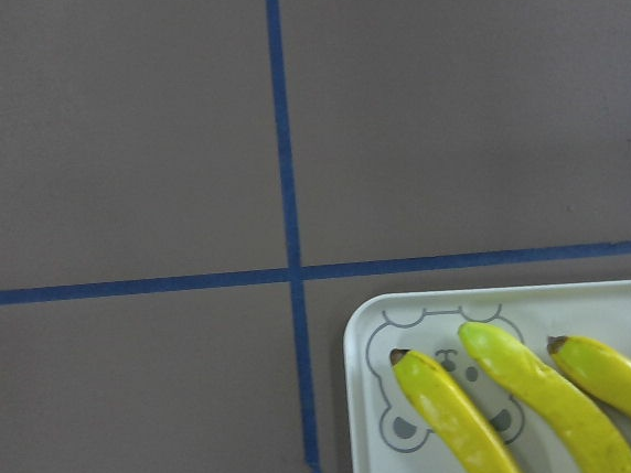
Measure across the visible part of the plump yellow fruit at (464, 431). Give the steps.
Actual size: about 3.0 cm
Edge pixels: (447, 444), (485, 417)
Size in the image = sqrt((485 - 447)^2 + (444 - 417)^2) = 47 px
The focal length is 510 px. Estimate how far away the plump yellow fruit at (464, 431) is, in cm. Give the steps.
Depth = focal length * actual size / size in the image = 510 * 3.0 / 47 = 32.6 cm
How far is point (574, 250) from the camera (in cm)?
37.8
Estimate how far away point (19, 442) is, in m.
0.350
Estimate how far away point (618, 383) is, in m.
0.335
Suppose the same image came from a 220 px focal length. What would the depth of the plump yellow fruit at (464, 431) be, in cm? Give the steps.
Depth = focal length * actual size / size in the image = 220 * 3.0 / 47 = 14.0 cm
